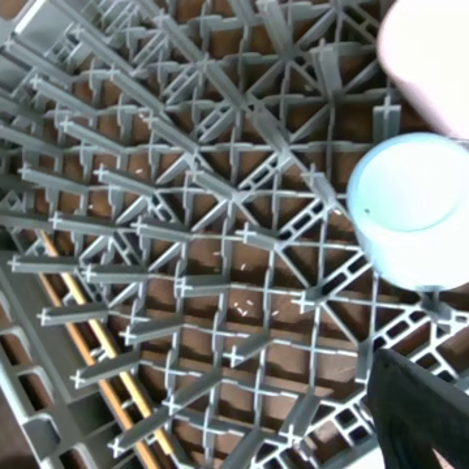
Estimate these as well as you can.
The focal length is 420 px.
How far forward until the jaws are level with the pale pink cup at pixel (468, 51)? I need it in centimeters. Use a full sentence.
The along-axis distance from the fingertips to the pale pink cup at pixel (468, 51) works out to 15.2 centimeters.
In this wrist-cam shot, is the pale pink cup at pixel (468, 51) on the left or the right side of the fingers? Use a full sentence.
From the hand's current position, the pale pink cup at pixel (468, 51) is to the right.
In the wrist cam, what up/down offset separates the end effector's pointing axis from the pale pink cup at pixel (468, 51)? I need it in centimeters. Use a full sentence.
The vertical component of the pale pink cup at pixel (468, 51)'s offset from the gripper axis, in the wrist image, is 6.7 centimeters up.
